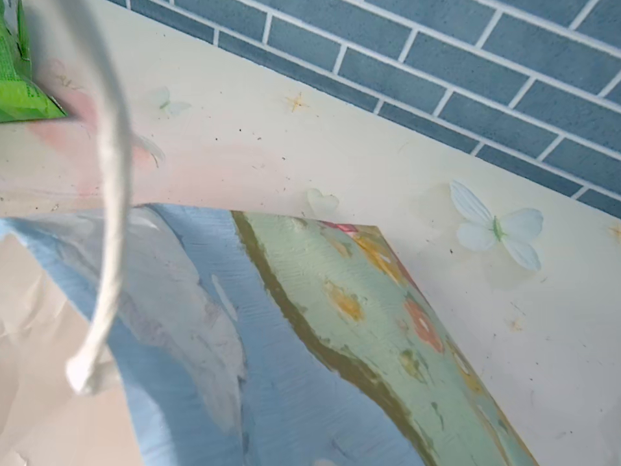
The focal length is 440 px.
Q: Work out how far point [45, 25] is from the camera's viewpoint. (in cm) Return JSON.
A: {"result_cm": 49.7}
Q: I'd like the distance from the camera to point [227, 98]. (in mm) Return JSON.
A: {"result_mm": 510}
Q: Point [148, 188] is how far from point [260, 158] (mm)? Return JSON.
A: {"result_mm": 124}
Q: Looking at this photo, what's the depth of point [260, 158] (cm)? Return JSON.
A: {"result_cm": 47.4}
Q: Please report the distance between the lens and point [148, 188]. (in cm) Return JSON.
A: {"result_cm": 41.1}
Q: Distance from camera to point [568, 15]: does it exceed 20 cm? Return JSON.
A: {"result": true}
